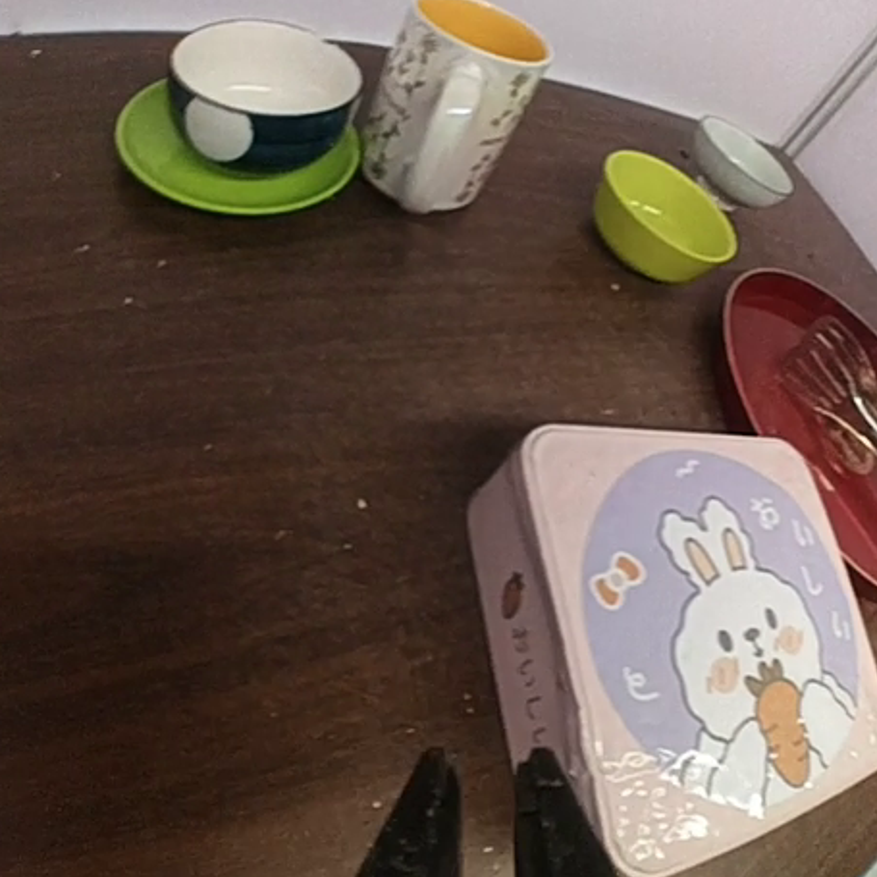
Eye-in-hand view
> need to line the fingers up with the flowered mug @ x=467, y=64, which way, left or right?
left
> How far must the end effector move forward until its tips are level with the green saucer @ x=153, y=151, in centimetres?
approx. 29.0 centimetres
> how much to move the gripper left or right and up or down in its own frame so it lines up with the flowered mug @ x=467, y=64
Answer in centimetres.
1.1 centimetres left / 14.0 centimetres up
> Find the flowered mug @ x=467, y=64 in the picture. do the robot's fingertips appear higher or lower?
lower
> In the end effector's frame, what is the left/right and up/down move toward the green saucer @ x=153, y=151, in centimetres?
19.2 centimetres left / 10.7 centimetres up
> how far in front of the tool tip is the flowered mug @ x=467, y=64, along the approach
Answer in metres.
approx. 0.287 metres
